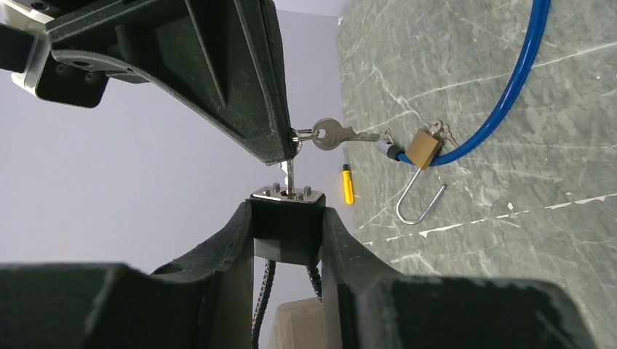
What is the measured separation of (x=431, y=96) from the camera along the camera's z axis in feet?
1.519

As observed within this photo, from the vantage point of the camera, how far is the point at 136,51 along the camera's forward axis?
143mm

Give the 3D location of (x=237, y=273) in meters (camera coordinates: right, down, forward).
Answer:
(-0.017, 0.024, 0.078)

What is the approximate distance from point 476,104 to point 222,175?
1.746 ft

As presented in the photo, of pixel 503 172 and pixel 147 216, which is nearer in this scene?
pixel 503 172

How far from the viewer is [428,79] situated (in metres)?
0.469

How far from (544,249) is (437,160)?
17.4 cm

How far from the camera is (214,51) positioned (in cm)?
13.7

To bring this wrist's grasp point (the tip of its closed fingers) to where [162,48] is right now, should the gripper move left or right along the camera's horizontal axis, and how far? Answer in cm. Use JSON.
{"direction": "left", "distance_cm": 6.2}

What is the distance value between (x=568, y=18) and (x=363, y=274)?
0.331 meters

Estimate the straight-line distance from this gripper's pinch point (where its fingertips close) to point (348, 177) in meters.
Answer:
0.626

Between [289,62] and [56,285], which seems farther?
[289,62]

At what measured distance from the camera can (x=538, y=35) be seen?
29.2 cm

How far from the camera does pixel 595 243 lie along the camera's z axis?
0.815 feet

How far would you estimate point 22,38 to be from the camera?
0.168 metres

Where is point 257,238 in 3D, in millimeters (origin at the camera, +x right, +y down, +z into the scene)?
(-17, 21, 106)

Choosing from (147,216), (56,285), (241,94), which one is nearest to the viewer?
(56,285)

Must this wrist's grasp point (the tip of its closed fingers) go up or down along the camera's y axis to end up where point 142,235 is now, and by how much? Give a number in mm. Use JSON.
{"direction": "down", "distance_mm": 104}

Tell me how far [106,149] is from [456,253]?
2.281ft

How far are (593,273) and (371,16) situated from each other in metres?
0.600

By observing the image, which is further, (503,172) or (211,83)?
(503,172)

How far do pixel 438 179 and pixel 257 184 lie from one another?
1.373ft

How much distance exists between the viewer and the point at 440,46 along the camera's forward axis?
442 millimetres

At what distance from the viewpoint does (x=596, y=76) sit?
0.249m

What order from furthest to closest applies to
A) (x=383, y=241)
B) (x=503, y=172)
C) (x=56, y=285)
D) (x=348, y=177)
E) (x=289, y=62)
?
(x=289, y=62) → (x=348, y=177) → (x=383, y=241) → (x=503, y=172) → (x=56, y=285)

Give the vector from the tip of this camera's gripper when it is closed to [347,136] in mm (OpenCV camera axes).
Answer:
(25, -36, -2)

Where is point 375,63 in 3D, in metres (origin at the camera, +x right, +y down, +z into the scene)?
(0.140, -0.232, 0.644)
